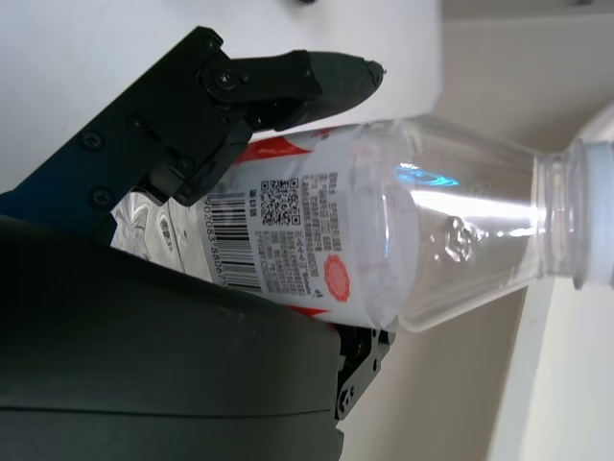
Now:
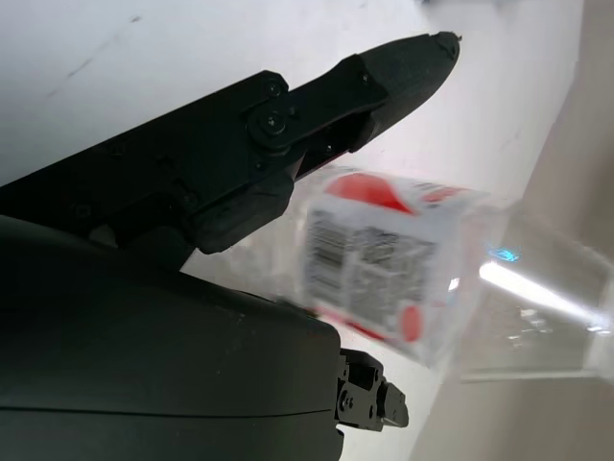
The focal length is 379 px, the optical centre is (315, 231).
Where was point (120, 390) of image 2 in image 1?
on the gripper
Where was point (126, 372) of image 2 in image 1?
on the gripper
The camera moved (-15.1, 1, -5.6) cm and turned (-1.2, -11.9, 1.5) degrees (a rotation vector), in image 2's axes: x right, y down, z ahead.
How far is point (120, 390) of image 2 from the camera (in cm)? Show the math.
In image 1: it moves with the camera, so can't triangulate
Depth ≈ 5.2 cm
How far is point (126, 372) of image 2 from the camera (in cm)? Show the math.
In image 1: it moves with the camera, so can't triangulate
Depth ≈ 5.3 cm
